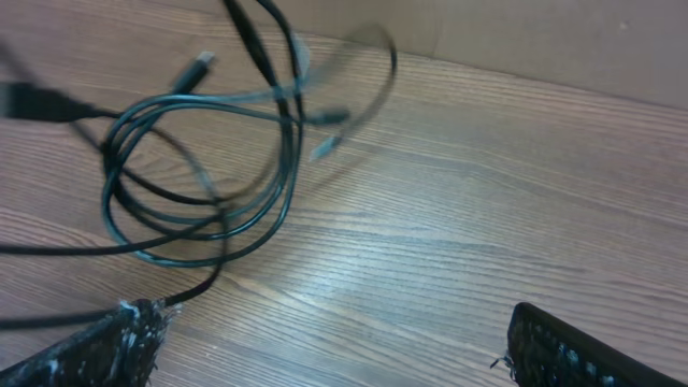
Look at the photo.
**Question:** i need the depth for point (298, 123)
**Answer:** roughly 49.4 cm

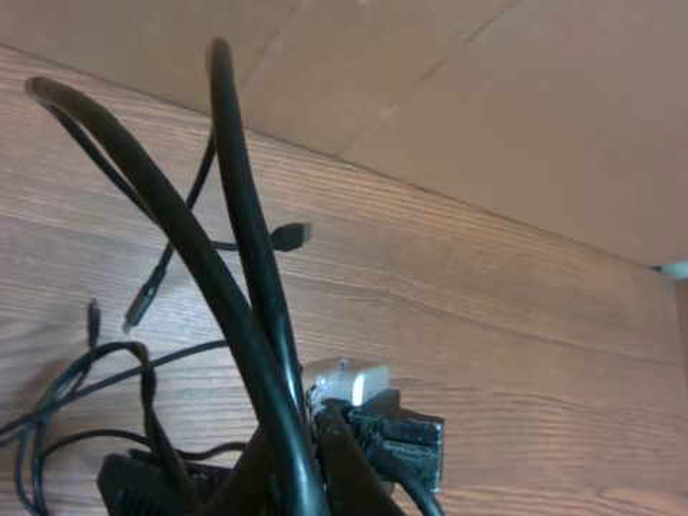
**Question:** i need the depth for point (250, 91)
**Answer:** roughly 47.4 cm

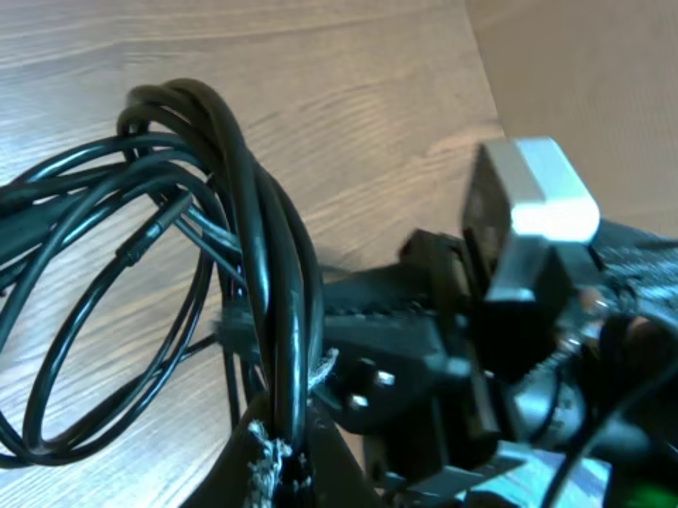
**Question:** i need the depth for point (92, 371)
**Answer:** roughly 36.9 cm

